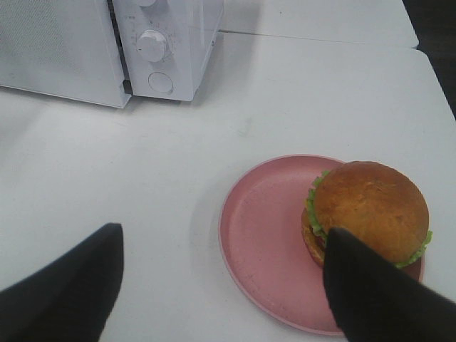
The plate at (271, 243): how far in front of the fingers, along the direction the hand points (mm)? It's 229 millimetres.
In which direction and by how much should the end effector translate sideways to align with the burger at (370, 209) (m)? Best guess: 0.129 metres to the right.
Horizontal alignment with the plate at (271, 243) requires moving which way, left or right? Pretty sure it's right.
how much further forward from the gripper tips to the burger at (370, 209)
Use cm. 17.3 centimetres or so.
